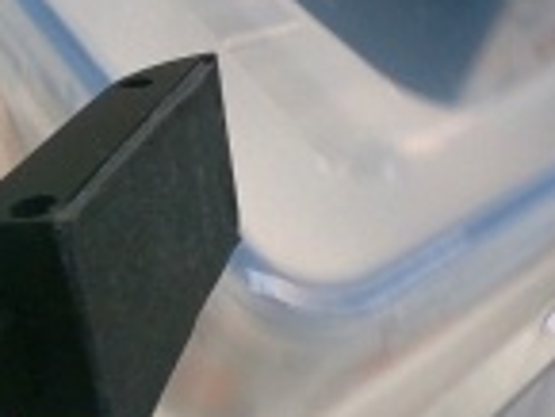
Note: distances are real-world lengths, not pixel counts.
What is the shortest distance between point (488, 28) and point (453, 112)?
27 millimetres

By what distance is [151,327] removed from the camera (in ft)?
0.301

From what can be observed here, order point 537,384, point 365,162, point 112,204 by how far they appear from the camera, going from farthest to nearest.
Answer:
point 537,384, point 365,162, point 112,204

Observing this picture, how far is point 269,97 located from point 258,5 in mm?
27

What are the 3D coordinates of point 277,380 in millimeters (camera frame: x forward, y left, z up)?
(148, -1, -29)

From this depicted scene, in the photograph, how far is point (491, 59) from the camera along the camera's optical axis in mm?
152

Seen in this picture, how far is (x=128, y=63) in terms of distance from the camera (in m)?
0.155

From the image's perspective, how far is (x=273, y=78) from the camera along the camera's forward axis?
16.2cm

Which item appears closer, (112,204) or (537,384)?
(112,204)

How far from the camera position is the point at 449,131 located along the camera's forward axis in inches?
6.52

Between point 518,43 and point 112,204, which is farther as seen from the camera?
point 518,43

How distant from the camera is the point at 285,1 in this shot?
177mm

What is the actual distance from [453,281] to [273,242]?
35mm

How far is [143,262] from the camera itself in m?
0.089

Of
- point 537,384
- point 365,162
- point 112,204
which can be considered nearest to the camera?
point 112,204

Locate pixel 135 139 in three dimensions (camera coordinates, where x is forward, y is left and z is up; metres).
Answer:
(0.088, 0.014, 0.007)

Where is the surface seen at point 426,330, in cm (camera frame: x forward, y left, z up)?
(15.2, -2.7, -2.2)

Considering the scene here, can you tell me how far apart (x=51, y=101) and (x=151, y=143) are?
7.1cm

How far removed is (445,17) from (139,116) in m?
0.073

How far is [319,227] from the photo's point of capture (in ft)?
0.463

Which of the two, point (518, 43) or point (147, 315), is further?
point (518, 43)

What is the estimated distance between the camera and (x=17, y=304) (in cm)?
7.9

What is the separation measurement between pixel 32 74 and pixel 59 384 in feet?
0.286
